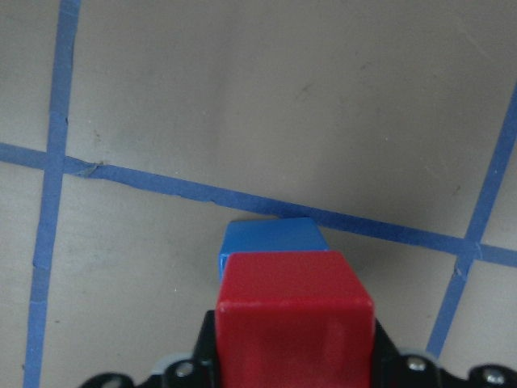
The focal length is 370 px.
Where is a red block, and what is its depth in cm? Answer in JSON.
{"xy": [295, 321], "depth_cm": 11.8}
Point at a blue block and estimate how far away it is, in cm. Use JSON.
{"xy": [284, 234], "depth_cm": 18.4}
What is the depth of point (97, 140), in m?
0.199
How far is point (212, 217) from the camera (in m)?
0.209
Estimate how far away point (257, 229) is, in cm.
19.3
